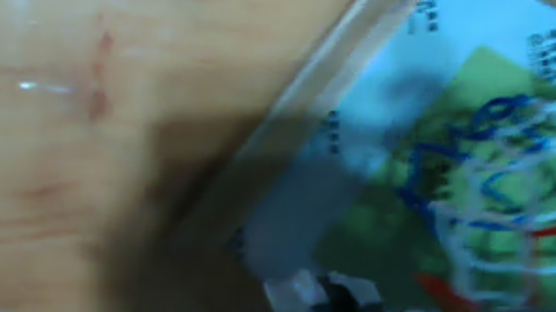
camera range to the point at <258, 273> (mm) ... 462
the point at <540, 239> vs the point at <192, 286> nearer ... point at <540, 239>
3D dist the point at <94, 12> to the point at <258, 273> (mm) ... 169
